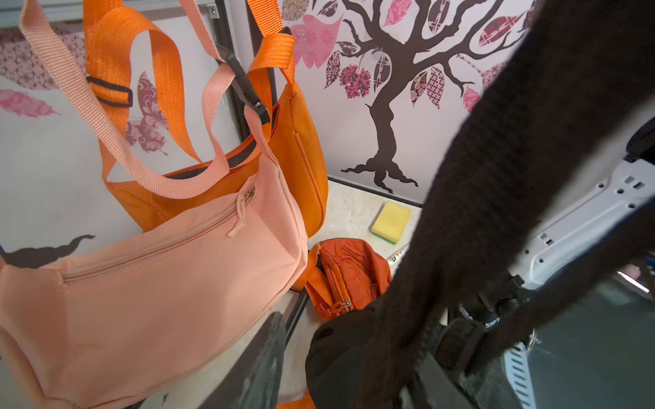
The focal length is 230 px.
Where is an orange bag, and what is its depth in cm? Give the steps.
Position in the image: (344, 278)
Opposite edges: (313, 303), (371, 248)
Span in pixels = √((371 − 313)² + (303 − 248)²) = 80 px
True span ≈ 15.3 cm
Depth = focal length × true span ÷ span in pixels = 230 × 15.3 ÷ 80 = 44.0 cm
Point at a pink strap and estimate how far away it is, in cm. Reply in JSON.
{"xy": [64, 75], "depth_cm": 15.0}
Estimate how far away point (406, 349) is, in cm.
6.0
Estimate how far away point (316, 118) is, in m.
0.733
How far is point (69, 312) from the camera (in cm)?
19.2
